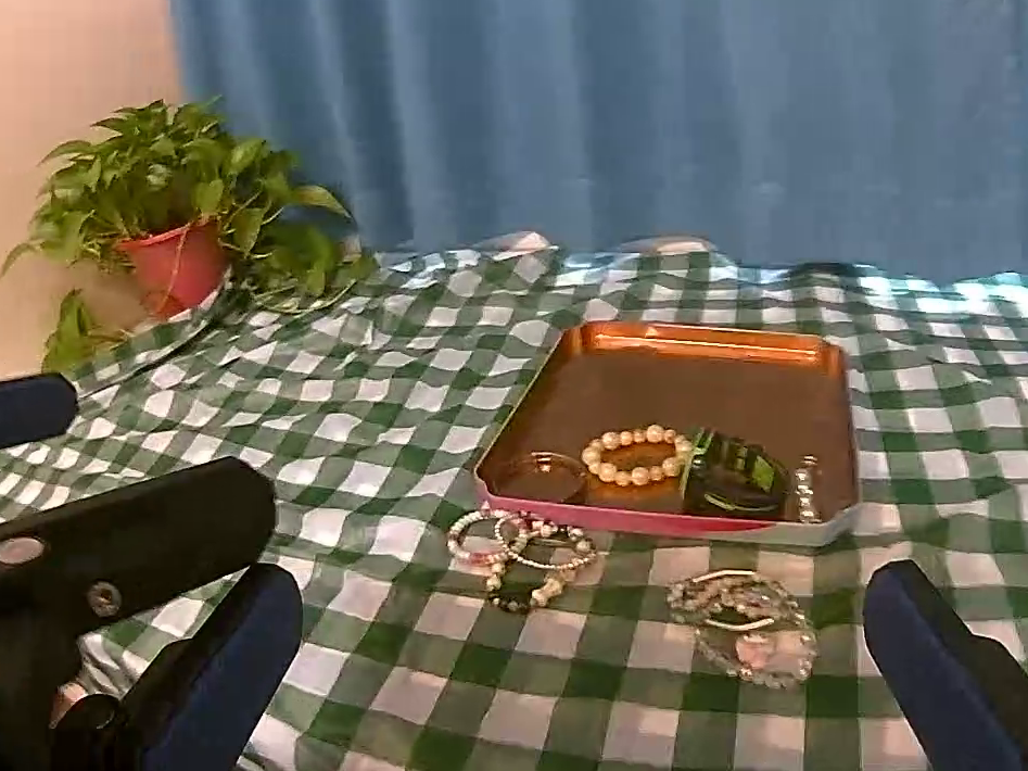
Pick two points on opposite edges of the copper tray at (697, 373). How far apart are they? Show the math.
Real size ~ 26.0 cm
Edge pixels: (507, 419), (855, 442)
Apparent size = sqrt((855 - 507)**2 + (442 - 419)**2) = 349 px
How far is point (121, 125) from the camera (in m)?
0.664
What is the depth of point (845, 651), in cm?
30.0
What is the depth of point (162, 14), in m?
0.779
